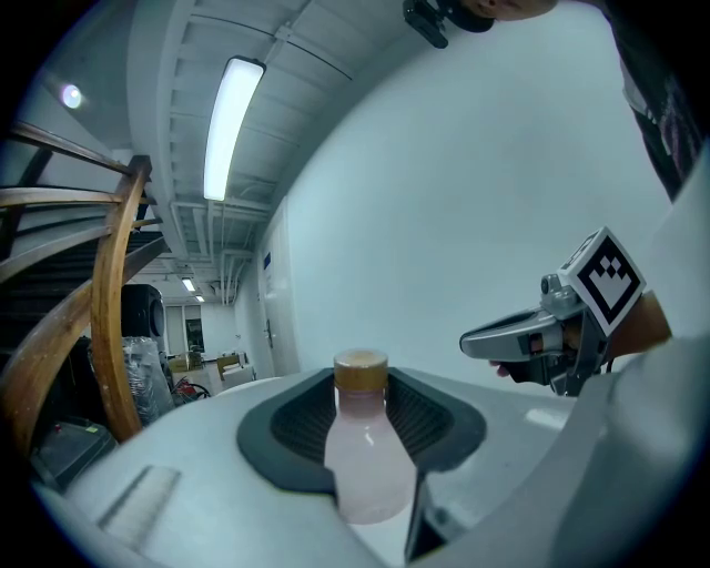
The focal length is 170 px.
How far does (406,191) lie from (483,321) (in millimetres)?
439

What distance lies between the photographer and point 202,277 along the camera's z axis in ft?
8.614

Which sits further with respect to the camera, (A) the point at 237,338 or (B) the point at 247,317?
(A) the point at 237,338

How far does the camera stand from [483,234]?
344mm

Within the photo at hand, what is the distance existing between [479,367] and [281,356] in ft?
5.057

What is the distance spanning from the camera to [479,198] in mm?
339

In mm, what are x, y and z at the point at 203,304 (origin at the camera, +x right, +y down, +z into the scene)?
(-3802, 456, 3225)

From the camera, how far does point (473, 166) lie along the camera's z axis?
1.104 ft

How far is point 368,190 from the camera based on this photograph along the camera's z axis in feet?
1.969

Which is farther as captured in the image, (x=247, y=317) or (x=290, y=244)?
(x=247, y=317)

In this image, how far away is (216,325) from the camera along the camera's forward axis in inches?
130.95

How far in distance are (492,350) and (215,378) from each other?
546.5 centimetres

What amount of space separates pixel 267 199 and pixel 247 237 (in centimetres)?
69.2

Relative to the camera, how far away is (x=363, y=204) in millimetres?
625

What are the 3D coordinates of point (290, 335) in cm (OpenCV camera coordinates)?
(-52.0, 37.5, 118.3)

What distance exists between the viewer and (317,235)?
868 millimetres

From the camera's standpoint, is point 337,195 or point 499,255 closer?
point 499,255
